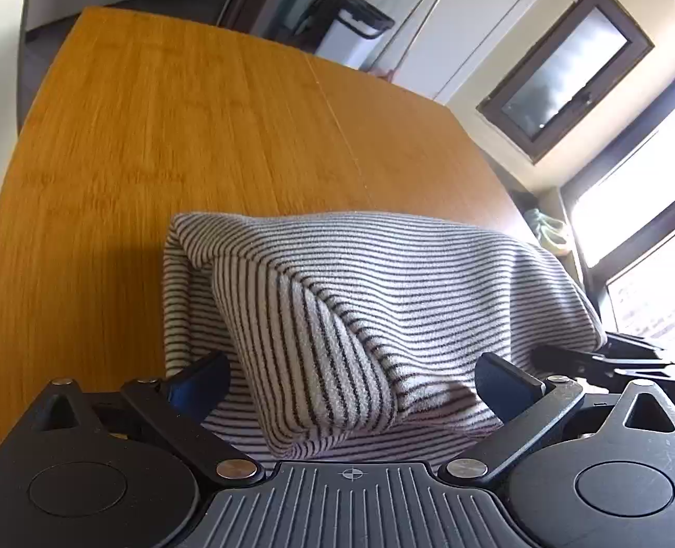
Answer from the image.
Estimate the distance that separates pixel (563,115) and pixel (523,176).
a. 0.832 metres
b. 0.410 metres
b.

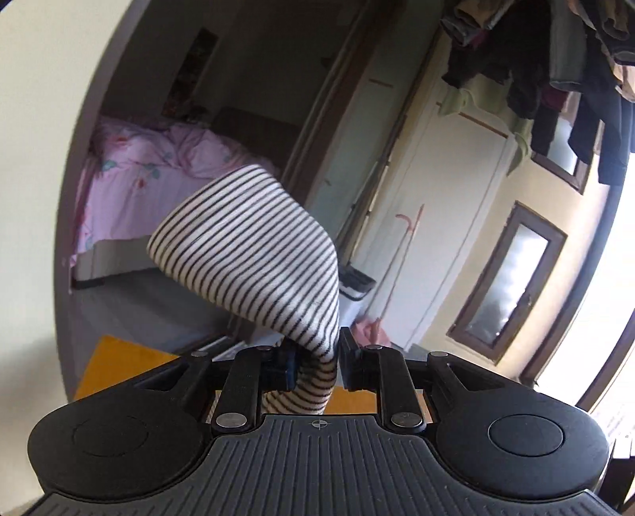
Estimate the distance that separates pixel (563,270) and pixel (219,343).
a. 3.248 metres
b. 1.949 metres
b.

